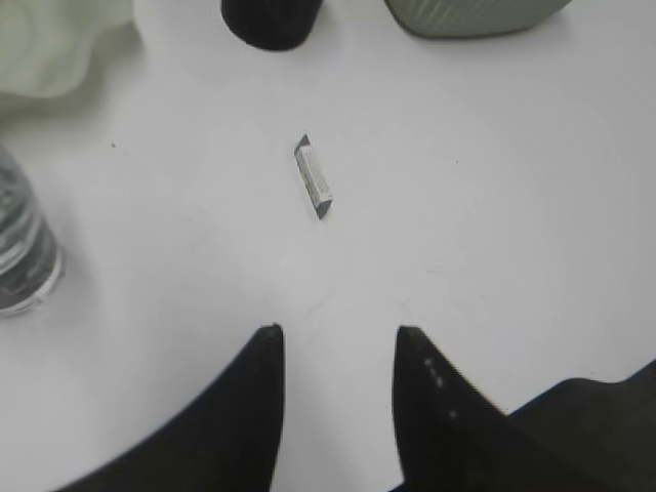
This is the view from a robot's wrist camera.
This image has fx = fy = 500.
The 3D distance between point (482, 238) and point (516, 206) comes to 5 cm.
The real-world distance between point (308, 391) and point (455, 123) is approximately 26 cm.
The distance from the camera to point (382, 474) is 32 cm.
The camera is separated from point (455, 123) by 44 cm.
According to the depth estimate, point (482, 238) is 40 cm from the camera.
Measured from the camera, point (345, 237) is 37 cm away.
